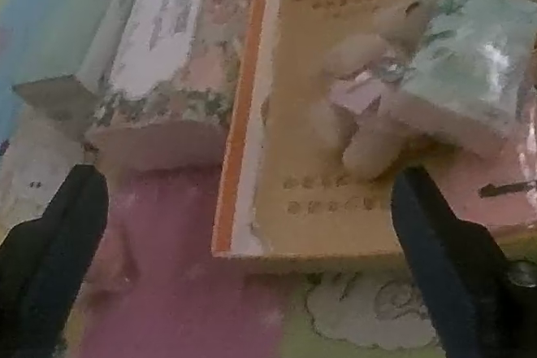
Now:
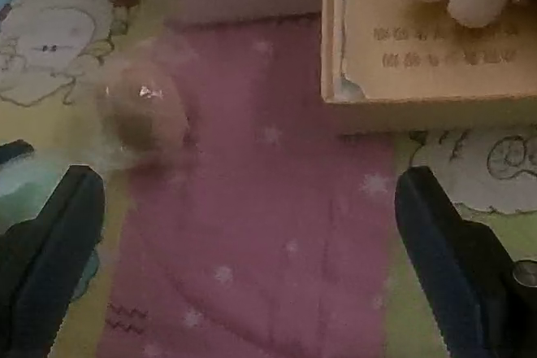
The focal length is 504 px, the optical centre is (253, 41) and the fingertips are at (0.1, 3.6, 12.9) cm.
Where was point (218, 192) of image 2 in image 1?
[150, 318]
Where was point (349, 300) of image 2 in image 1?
out of view
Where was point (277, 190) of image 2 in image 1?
[195, 319]
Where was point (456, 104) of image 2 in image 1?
[334, 259]
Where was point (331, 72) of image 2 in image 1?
[230, 228]
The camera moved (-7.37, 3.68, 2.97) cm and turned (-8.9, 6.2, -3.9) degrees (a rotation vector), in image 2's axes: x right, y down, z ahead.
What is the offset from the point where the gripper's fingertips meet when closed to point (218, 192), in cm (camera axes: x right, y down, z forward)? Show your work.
Match in image 1: (150, 318)
Lens distortion: too large to triangulate
Depth ≈ 21.8 cm
Right of the camera ≈ -1.5 cm
Down from the camera ≈ 6.7 cm
Offset = (right, down, depth) - fingertips = (-1.5, 6.7, 21.8) - (0.1, 3.6, 12.9) = (-1.6, 3.1, 8.9) cm
Is that point where the fingertips would close? no
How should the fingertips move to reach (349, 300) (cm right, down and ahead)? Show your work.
Match in image 1: out of view, so can't triangulate
Depth ≈ 17.7 cm
Right of the camera ≈ 3.8 cm
Down from the camera ≈ 10.2 cm
Offset = (right, down, depth) - fingertips = (3.8, 10.2, 17.7) - (0.1, 3.6, 12.9) = (3.7, 6.6, 4.8) cm
Is that point where the fingertips would close? no
